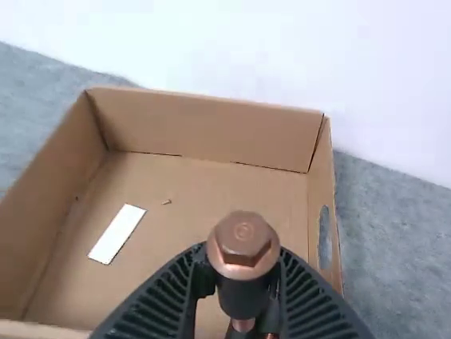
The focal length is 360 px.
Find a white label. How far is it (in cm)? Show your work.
Location: (119, 234)
Edges: (97, 261), (136, 206)
Span in the image = √((136 - 97)² + (261 - 206)²) = 67 px
Real span ≈ 5.1 cm
Depth = focal length · real span / span in the image = 360 · 5.1 / 67 = 27.4 cm
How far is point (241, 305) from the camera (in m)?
0.122
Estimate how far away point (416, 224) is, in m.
0.312
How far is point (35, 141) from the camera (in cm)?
32.8
